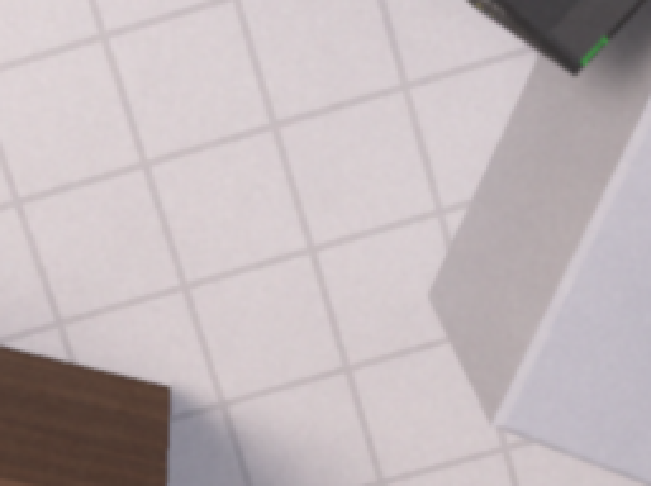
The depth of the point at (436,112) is 17 cm.
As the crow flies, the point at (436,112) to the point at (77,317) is 5 cm.
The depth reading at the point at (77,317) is 18 cm.
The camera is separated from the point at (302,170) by 17 cm.
